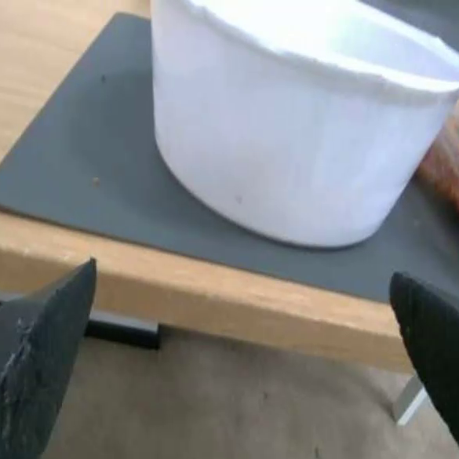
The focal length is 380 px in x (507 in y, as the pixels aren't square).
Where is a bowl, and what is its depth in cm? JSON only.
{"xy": [299, 132], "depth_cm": 20.2}
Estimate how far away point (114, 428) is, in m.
0.97
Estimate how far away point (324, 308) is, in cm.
23.0
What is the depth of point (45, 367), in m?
0.10
